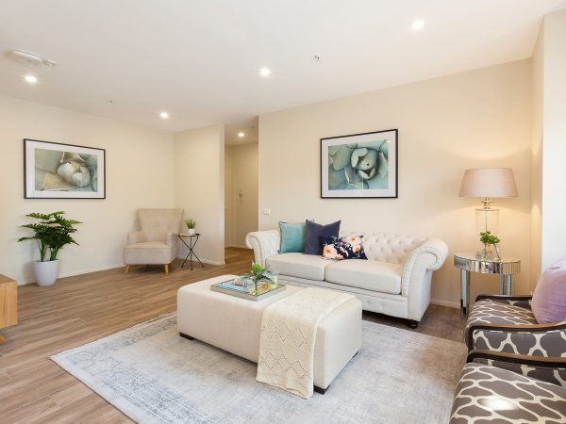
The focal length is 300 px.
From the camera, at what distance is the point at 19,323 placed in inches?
115

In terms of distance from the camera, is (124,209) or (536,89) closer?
(536,89)

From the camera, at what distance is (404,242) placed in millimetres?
3541

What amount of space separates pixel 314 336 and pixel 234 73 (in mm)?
2918

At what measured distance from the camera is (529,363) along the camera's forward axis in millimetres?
1374

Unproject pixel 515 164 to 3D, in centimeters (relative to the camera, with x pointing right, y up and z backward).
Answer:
(241, 49, -314)

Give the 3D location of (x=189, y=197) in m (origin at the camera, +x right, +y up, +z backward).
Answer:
(-1.90, 0.30, -6.11)

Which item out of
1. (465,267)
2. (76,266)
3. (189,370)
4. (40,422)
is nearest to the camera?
(40,422)

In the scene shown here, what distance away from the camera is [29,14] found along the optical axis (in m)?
2.35

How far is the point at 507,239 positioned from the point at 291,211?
272cm

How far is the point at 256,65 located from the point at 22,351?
130 inches

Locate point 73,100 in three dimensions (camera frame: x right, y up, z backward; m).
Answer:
(-2.98, 1.59, -4.29)

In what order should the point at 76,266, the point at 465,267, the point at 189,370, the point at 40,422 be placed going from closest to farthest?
1. the point at 40,422
2. the point at 189,370
3. the point at 465,267
4. the point at 76,266

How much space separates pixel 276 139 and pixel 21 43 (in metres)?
3.11

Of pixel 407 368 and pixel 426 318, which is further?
pixel 426 318

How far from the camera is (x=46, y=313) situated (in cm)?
321

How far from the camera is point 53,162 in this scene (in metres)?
4.62

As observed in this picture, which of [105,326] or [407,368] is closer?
[407,368]

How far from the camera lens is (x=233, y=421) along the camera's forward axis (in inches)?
63.9

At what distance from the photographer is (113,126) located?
5.32 metres

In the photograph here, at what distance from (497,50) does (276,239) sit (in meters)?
3.15

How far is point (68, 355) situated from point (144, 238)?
3.31m

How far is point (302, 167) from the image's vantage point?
459cm
